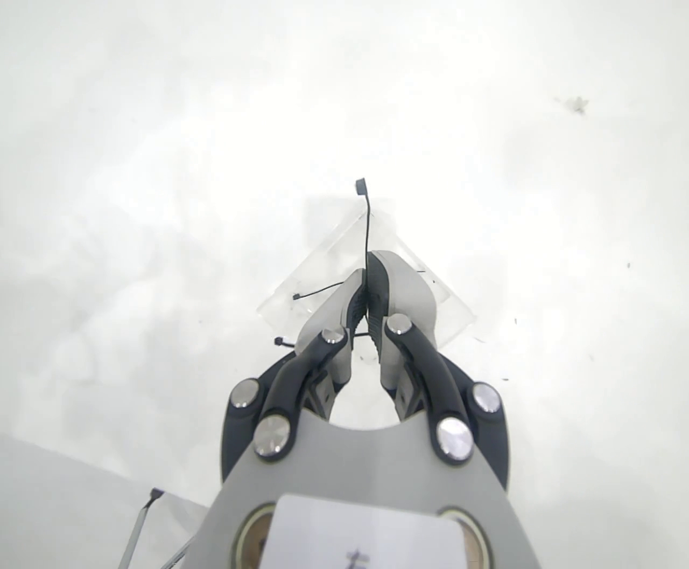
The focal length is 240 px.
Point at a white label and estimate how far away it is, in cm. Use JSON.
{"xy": [312, 532], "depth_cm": 4.5}
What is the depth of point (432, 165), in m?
0.164
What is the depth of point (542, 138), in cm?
15.5
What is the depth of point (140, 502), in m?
1.019
